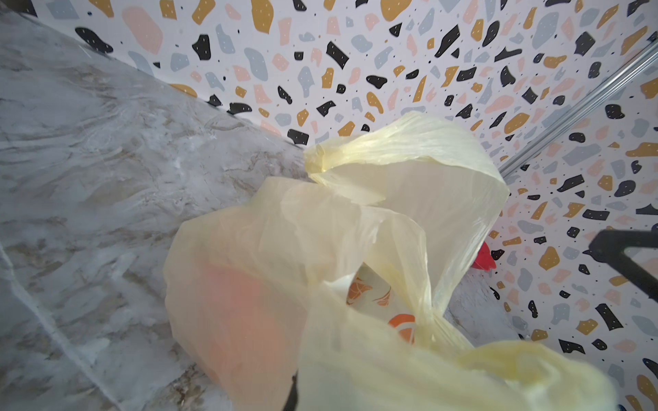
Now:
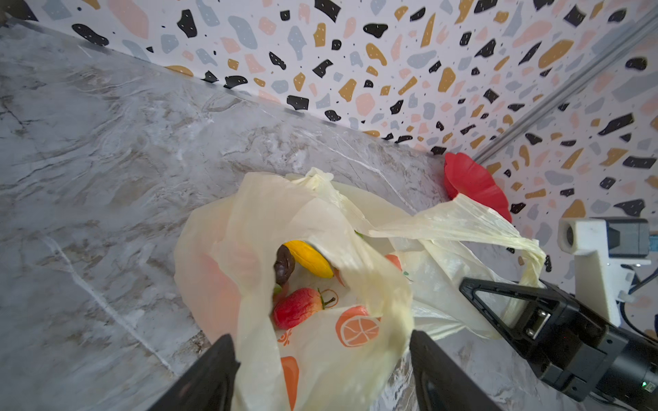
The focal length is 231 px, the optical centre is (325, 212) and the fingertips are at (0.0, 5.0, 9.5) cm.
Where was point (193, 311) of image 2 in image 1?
[184, 342]
